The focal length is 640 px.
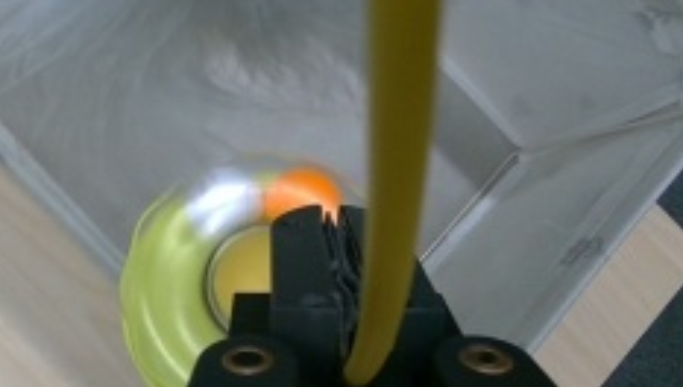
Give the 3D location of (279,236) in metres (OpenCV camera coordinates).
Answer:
(-0.011, 0.008, 0.114)

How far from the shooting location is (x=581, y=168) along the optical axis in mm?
390

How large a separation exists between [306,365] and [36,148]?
39.5cm

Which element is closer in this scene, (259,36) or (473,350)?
(473,350)

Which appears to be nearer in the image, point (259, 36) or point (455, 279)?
point (455, 279)

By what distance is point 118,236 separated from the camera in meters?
0.420

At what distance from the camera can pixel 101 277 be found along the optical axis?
418 millimetres

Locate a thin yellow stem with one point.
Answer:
(403, 89)

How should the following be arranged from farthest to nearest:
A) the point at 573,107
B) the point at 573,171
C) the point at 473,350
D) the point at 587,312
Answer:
the point at 587,312 > the point at 573,107 > the point at 573,171 > the point at 473,350

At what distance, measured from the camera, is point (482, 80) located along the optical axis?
18.86 inches

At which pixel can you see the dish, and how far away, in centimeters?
(168, 294), 16.4 centimeters

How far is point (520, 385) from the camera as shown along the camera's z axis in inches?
2.78

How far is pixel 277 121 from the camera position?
458mm

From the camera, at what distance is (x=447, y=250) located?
46.8cm

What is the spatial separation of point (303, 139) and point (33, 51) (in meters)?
0.199

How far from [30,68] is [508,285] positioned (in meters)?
0.341

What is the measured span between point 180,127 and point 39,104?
0.320 ft

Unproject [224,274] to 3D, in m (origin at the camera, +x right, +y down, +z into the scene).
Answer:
(-0.031, 0.021, 0.164)

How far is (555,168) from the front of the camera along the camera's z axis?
43.2 cm
